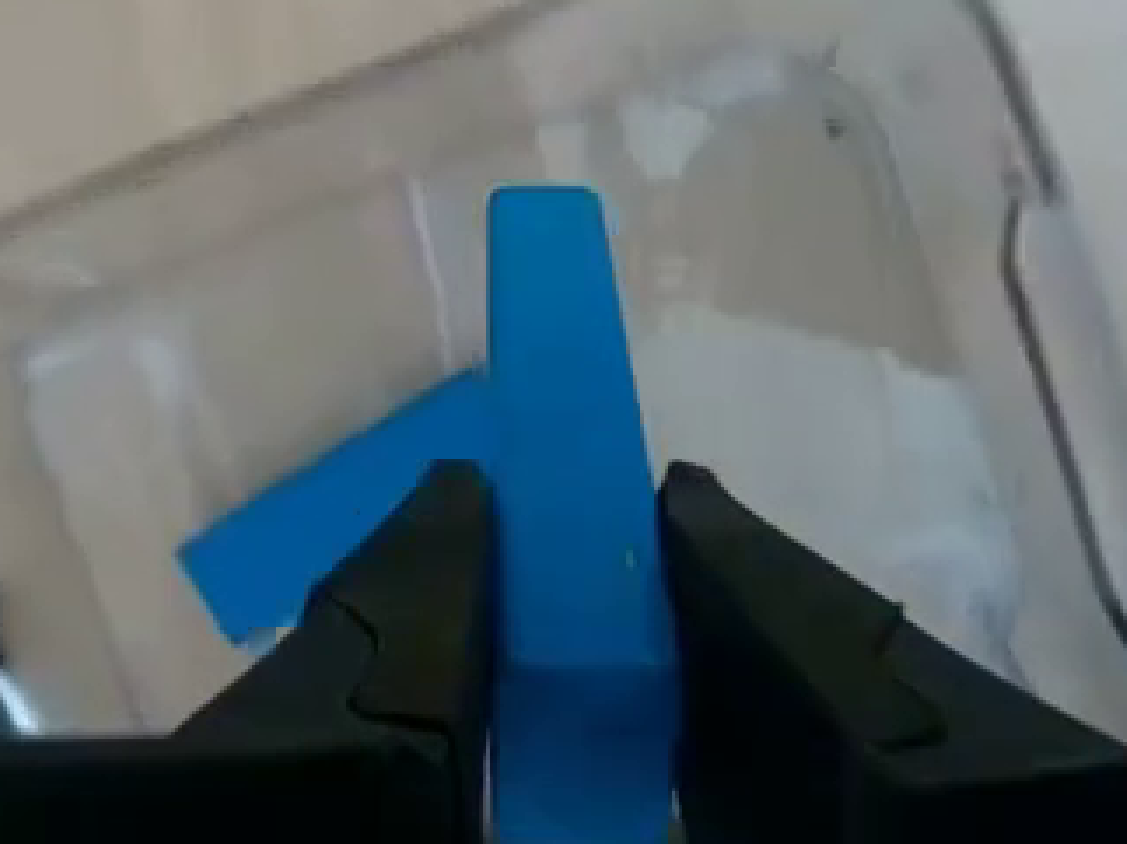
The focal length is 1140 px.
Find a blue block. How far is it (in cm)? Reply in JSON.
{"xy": [586, 688], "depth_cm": 8.6}
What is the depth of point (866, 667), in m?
0.067
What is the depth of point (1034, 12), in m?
0.221
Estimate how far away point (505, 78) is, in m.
0.254
